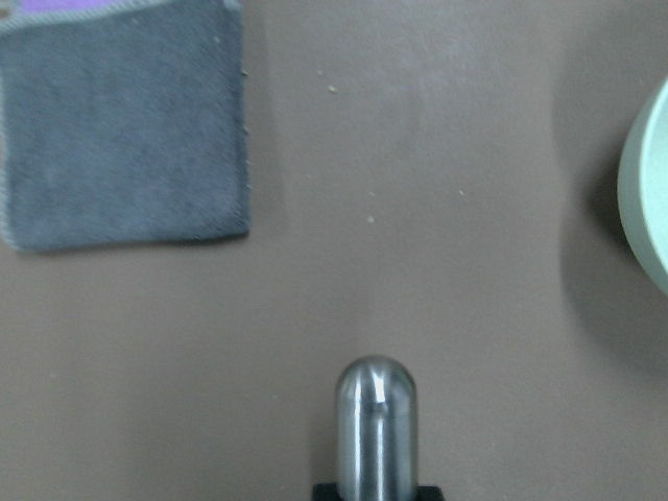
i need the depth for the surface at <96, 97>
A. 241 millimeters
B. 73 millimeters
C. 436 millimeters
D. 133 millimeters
A.
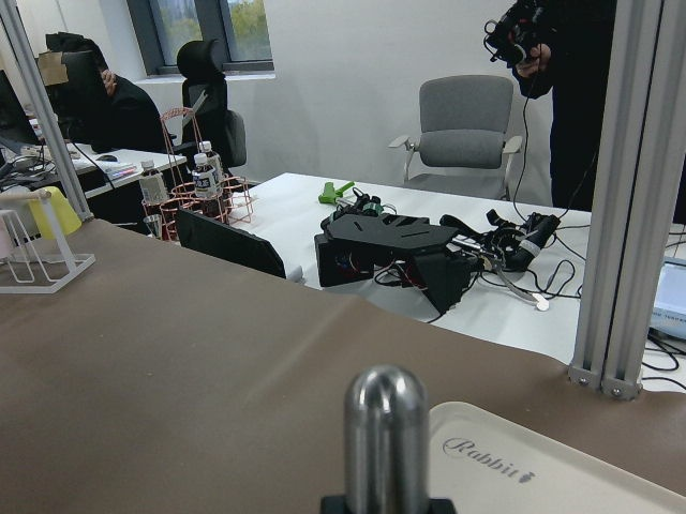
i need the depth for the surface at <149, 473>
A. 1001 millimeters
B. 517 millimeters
B.
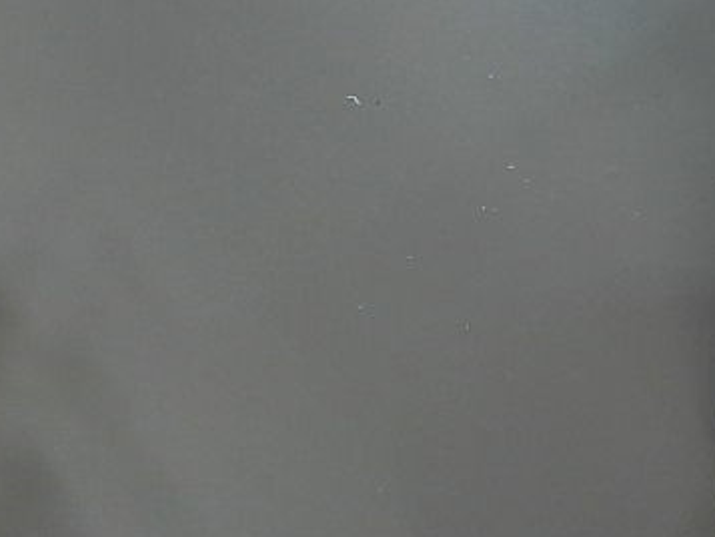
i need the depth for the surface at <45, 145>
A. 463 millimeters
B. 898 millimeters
A.
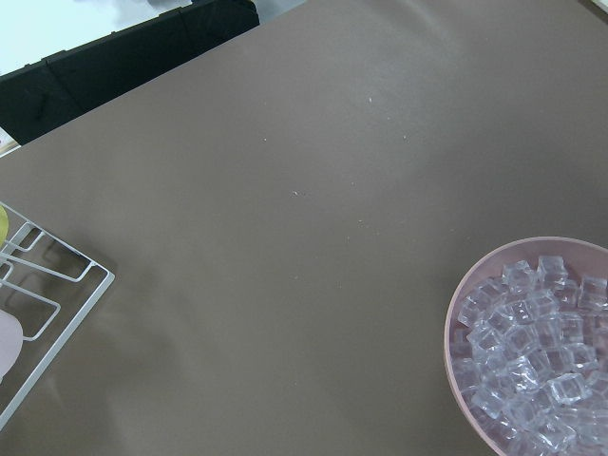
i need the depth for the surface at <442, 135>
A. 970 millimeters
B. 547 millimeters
B.
